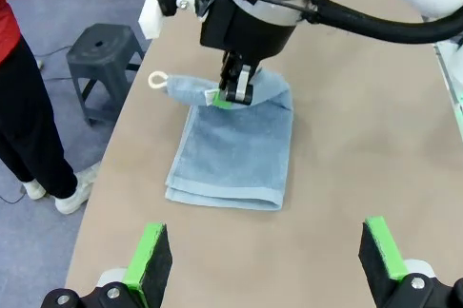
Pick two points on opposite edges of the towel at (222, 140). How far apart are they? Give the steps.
True span: about 16.8 cm
Endpoints: (181, 140), (290, 140)
Span in pixels = 290 - 181 = 109 px
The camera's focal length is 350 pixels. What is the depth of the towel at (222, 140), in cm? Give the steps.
Distance from the camera = focal length * true span / span in pixels = 350 * 16.8 / 109 = 53.9 cm
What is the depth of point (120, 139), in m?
0.53
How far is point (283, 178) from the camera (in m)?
0.50
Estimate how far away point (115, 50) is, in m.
1.30
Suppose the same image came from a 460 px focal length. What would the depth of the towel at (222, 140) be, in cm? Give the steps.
Distance from the camera = focal length * true span / span in pixels = 460 * 16.8 / 109 = 70.9 cm
